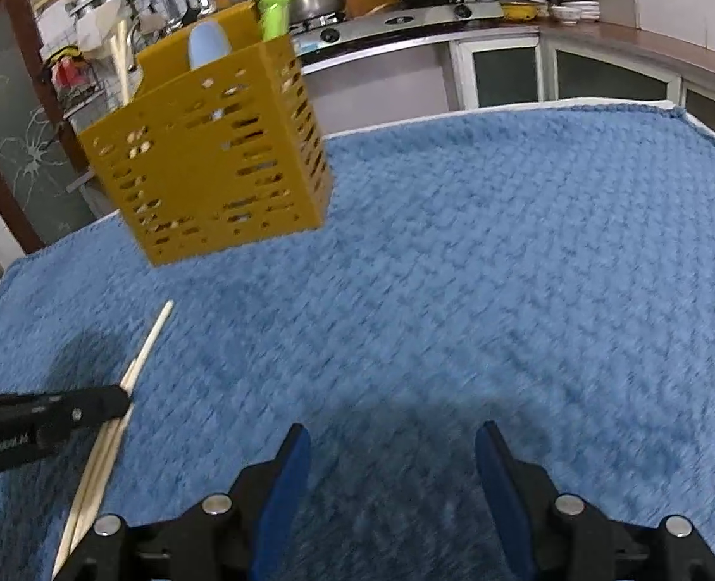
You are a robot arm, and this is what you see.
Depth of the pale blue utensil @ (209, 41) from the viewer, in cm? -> 23.1
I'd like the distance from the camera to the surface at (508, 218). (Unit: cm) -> 21.9
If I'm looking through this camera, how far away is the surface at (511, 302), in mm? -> 172
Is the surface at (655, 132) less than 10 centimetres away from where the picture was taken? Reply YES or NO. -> NO
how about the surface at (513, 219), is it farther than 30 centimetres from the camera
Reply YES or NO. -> NO
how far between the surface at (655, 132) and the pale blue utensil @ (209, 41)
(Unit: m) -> 0.398
